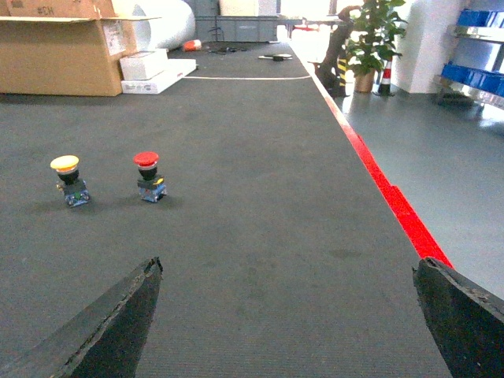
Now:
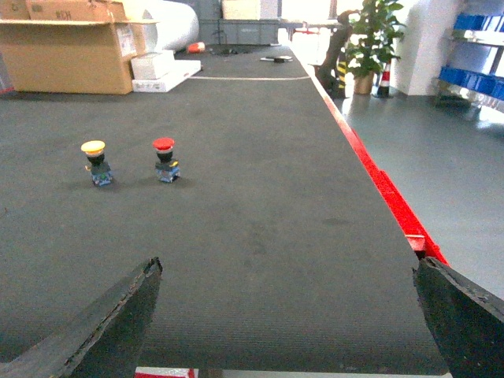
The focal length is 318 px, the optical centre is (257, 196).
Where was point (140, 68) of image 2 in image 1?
[130, 68]
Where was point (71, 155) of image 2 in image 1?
[44, 169]
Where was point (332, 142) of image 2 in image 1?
[337, 151]
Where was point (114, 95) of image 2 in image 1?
[101, 97]
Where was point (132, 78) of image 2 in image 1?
[121, 79]
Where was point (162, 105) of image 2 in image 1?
[153, 109]
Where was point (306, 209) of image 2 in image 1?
[310, 236]
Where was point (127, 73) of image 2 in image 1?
[115, 73]
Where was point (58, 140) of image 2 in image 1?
[35, 150]
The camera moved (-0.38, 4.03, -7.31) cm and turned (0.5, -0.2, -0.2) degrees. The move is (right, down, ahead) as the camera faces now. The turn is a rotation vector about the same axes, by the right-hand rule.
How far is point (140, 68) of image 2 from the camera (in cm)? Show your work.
Match in image 1: (130, 68)
Lens distortion: small
Without the rotation = (130, 68) rotated by (-0.5, 0.2, 0.2) degrees = (132, 71)
Shift in x = 132 - 140 = -8 px, too small to triangulate
Estimated depth ≈ 121.1 cm
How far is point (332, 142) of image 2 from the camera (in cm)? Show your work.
Match in image 1: (337, 151)
Lens distortion: small
Without the rotation = (337, 151) rotated by (-0.5, 0.2, 0.2) degrees = (338, 154)
Shift in y = 154 - 142 = 12 px
Pixels from centre = 154 - 196 = -42 px
Depth = (focal length · move down - pixels from centre · move ahead) / shift = (318 · 4.03 - (-42) · (-7.31)) / 12 = (1281.54 - 307.02) / 12 = 974.52 / 12 = 81.2 cm
